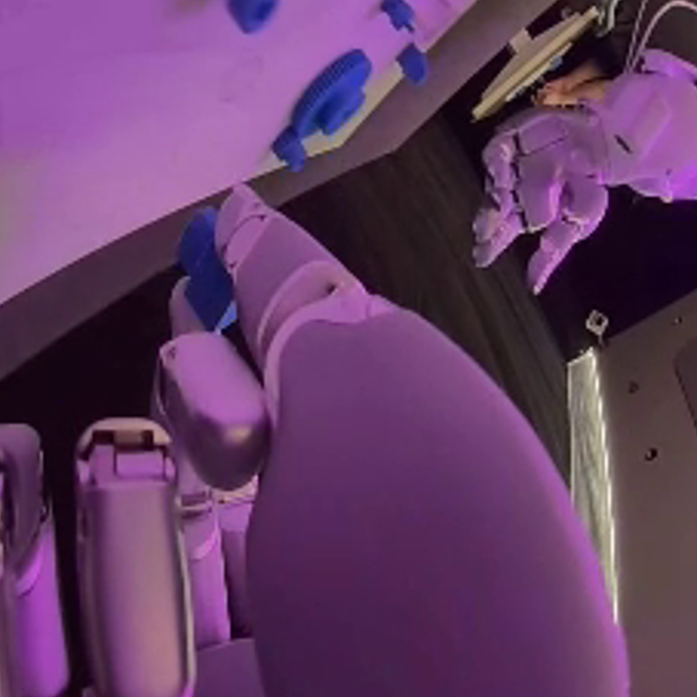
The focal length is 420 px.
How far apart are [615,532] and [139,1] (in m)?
2.210

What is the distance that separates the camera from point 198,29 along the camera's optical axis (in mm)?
113

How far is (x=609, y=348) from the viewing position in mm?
2898

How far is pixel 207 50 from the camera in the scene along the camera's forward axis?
12.7 centimetres

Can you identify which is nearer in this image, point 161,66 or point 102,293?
point 161,66

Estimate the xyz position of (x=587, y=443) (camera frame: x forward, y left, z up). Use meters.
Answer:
(2.214, -1.421, -0.418)

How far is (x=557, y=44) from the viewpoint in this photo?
51.65 inches

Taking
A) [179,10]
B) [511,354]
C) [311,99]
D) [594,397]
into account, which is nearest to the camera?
[179,10]

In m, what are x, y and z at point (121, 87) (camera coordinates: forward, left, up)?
(0.108, 0.068, 0.067)

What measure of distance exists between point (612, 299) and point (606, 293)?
63mm

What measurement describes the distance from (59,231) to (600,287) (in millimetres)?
3542

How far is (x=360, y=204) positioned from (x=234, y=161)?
36.81 inches

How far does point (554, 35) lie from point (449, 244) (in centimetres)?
77.9

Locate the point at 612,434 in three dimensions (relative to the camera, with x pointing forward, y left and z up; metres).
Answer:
(2.196, -1.583, -0.375)

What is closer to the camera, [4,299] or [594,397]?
[4,299]

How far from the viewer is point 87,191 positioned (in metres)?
0.141

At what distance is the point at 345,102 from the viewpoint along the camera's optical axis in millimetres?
247

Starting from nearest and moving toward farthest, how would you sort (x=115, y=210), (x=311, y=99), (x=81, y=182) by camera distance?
(x=81, y=182) → (x=115, y=210) → (x=311, y=99)

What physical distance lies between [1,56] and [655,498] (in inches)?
92.13

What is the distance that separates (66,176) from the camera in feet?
0.393

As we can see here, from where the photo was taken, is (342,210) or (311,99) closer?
(311,99)

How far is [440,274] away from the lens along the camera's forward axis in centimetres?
144.4

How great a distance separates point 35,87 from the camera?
0.255ft
